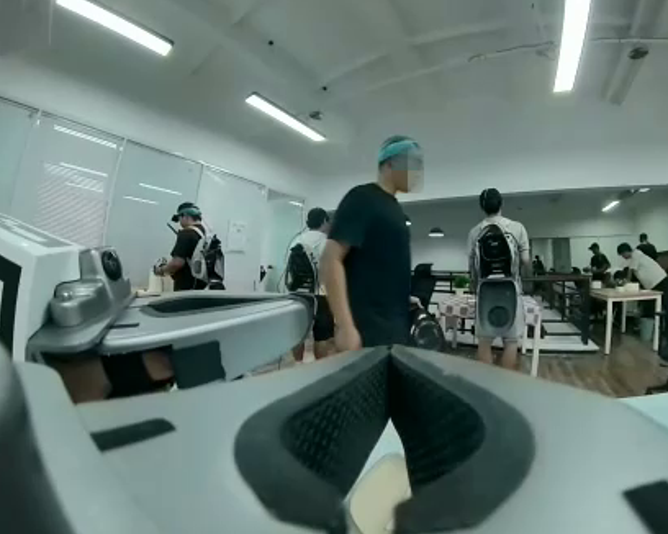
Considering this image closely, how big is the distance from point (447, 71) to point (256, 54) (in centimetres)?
237.8

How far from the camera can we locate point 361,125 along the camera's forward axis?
393.4cm

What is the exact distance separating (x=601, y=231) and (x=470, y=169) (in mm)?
4099

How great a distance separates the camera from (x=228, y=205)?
3.47 metres

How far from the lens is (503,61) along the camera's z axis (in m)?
1.82

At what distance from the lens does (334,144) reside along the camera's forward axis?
4.30 meters

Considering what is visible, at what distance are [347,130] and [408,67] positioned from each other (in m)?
1.77

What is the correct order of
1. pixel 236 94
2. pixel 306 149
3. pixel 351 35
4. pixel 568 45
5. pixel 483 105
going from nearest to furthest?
1. pixel 568 45
2. pixel 351 35
3. pixel 483 105
4. pixel 236 94
5. pixel 306 149

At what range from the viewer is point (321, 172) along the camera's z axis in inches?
177.83

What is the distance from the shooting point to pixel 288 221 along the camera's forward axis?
176.23 inches

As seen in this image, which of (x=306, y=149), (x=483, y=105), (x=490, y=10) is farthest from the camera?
(x=306, y=149)

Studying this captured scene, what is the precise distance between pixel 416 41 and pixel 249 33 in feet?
6.38

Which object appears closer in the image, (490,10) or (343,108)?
(490,10)

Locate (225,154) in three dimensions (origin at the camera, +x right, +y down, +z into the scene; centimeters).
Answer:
(-163.5, -155.3, 333.0)

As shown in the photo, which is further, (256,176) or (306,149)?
(306,149)

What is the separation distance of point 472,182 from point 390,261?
2.76 meters

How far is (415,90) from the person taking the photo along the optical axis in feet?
9.19

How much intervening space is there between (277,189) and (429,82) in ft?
9.57

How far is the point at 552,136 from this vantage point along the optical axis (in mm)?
2088

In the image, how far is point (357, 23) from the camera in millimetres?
1877

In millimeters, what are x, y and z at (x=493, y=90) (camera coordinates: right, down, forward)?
(2099, -2397, 2365)

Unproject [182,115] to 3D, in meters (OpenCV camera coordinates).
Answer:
(-2.102, -1.876, 2.768)

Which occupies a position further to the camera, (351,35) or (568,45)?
(351,35)
